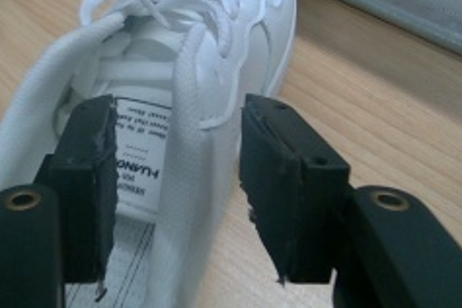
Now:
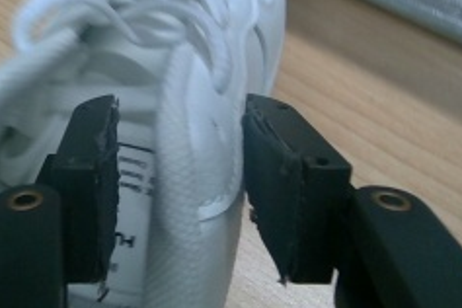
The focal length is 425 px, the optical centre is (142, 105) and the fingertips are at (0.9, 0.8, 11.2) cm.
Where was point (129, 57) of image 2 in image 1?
[160, 41]
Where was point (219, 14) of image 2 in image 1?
[230, 9]
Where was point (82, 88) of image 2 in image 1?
[125, 64]
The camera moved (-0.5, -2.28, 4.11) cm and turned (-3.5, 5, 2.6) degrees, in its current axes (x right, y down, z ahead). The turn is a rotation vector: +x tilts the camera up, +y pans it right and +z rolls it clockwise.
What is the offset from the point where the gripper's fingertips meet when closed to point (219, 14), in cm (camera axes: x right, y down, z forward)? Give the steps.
Same point in image 1: (230, 9)
Lens distortion: small
Corrected for the turn = (230, 9) rotated by (3.5, -5, -2.6) degrees = (188, -20)
Shift in y = -20 - 14 = -34 px
Pixels from centre = -20 - 105 = -125 px
Depth = (focal length · move down - pixels from centre · move ahead) / shift = (425 · (-2.28) - (-125) · 4.11) / (-34) = (-969 - (-513.75)) / (-34) = -455.25 / (-34) = 13.4 cm
Right of the camera = (x - centre x) · depth / focal length = (219 - 142) · 13.4 / 425 = 2.4 cm
Down from the camera = (y - centre y) · depth / focal length = (14 - 105) · 13.4 / 425 = -2.9 cm
From the fingertips = (right, down, depth) - fingertips = (2.4, -2.9, 13.4) - (0.9, 0.8, 11.2) = (1.5, -3.7, 2.2) cm
If I closed now, would that point be between the fingertips? no
